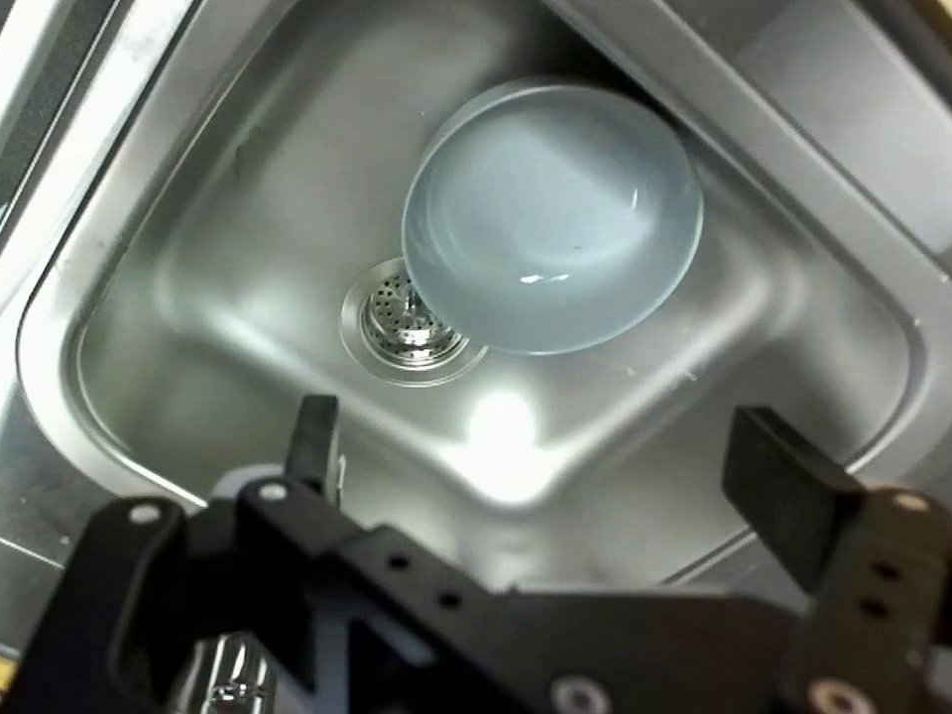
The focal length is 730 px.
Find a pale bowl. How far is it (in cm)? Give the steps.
Position in the image: (548, 217)
Endpoints: (406, 195), (698, 244)
Size in the image = √((698 − 406)² + (244 − 195)²) = 296 px
True size ≈ 18.6 cm
Depth = focal length × true size ÷ size in the image = 730 × 18.6 ÷ 296 = 45.9 cm
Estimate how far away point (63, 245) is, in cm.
36.8
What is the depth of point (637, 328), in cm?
56.3
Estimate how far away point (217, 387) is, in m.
0.563
